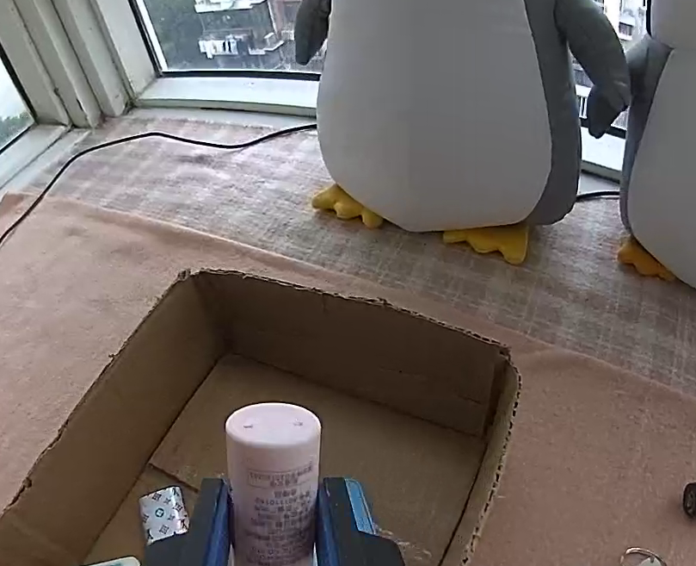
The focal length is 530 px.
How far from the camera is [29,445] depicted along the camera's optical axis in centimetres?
26.5

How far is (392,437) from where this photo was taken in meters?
0.245

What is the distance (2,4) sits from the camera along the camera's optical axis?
0.427 m

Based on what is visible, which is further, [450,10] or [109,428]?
[450,10]

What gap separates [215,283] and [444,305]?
13.2 cm

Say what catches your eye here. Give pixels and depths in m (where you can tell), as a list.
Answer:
- cardboard box (494,448)
- pink tube (274,505): 0.100 m

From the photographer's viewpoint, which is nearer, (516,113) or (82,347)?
(516,113)

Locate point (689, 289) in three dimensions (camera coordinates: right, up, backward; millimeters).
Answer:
(227, 4, -299)

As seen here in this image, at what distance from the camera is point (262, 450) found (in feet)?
0.329

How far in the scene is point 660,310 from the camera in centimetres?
28.9

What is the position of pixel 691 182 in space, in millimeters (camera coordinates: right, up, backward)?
(197, 63, -254)

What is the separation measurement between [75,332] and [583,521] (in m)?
0.327

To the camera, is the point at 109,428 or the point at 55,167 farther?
the point at 55,167

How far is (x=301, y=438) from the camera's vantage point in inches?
4.07

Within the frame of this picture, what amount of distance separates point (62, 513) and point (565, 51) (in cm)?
35.9

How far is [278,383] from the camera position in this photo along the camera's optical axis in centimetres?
27.3

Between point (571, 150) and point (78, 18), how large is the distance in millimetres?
494

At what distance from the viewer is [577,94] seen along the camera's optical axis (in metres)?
0.299
